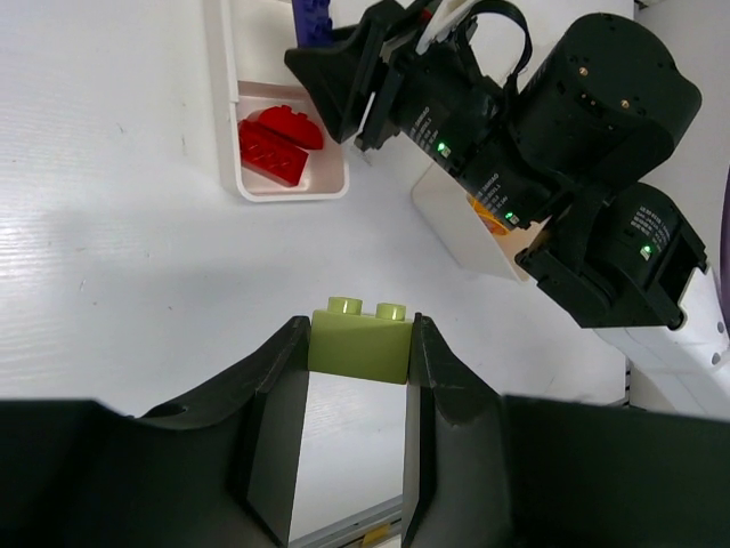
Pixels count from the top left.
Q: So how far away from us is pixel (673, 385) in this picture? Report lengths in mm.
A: Approx. 288 millimetres
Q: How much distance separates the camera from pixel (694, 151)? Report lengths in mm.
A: Approx. 743 millimetres
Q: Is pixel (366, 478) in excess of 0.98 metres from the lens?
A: No
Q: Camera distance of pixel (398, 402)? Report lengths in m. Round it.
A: Approx. 0.08 metres
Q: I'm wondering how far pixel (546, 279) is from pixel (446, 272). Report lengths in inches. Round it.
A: Approx. 11 inches
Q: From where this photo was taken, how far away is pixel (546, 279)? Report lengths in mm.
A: Approx. 261 millimetres
